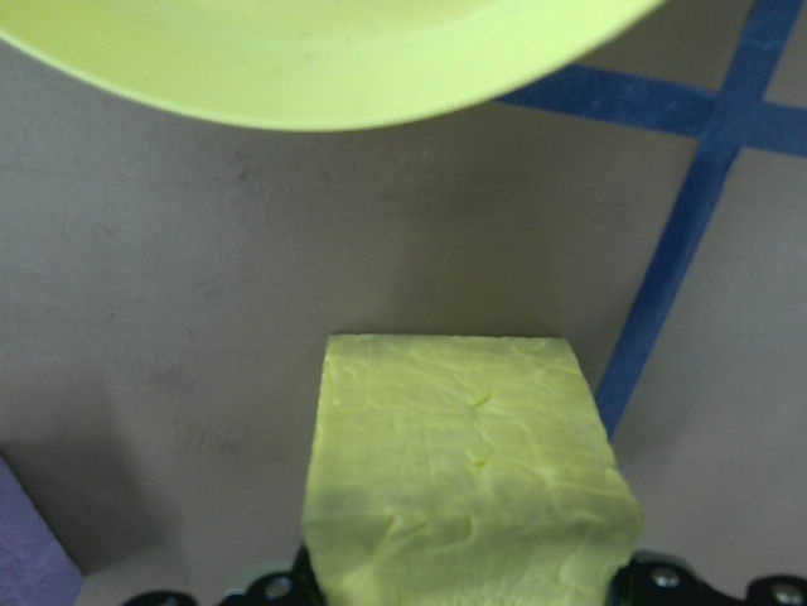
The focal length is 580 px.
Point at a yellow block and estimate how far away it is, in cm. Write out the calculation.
Position in the image: (467, 485)
Opposite edges: (309, 470), (617, 470)
Size in pixels = 617 - 309 = 308 px
True size ~ 6.1 cm
Distance = focal length * true size / size in pixels = 580 * 6.1 / 308 = 11.5 cm
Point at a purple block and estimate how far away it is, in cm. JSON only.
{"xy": [38, 573], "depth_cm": 17.5}
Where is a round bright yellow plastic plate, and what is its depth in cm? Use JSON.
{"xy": [270, 63], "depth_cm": 11.2}
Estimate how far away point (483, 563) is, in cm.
10.8
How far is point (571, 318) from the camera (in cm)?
15.4
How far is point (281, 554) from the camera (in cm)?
19.6
